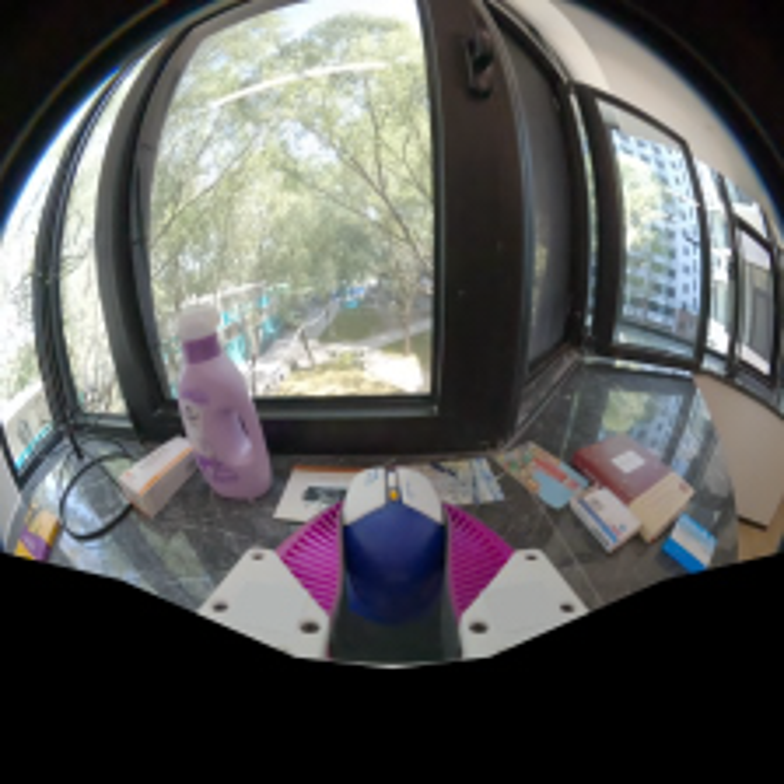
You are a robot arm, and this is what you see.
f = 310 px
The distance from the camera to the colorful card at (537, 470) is 44.0 cm.
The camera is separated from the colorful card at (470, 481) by 43.3 cm.
